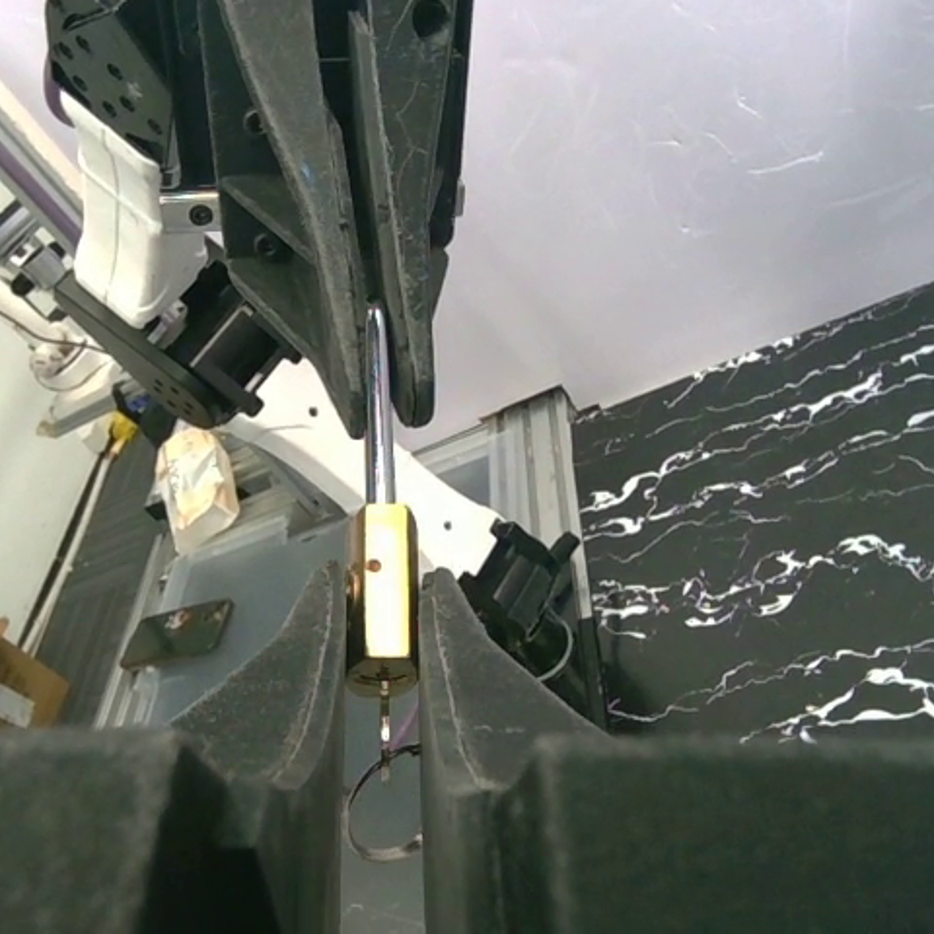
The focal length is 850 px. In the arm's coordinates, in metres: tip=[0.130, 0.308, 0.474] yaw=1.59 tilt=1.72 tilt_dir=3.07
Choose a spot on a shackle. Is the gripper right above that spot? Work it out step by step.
Shackle: pixel (370, 417)
Going straight down, the gripper lands at: (387, 583)
Error right in the picture ≈ 0.006 m (measured parallel to the ground, though from here the point appears left of the landing spot)
Error up in the picture ≈ 0.028 m
Picture right, in the arm's axes = (cos(yaw), sin(yaw)) = (cos(1.59), sin(1.59)) = (-0.019, 1.000)
Picture up, in the arm's axes = (-sin(yaw), cos(yaw)) = (-1.000, -0.019)
Move = error right × picture right + error up × picture up = 0.006 × (-0.019, 1.000) + 0.028 × (-1.000, -0.019) = (-0.028, 0.005) m
Goal = tip + move = (0.130, 0.308) + (-0.028, 0.005) = (0.102, 0.313) m
Length of the move = √((-0.028)² + 0.005²) = 0.028 m
Lined up (within 0.02 m)? 0.028 ≥ 0.02, so no
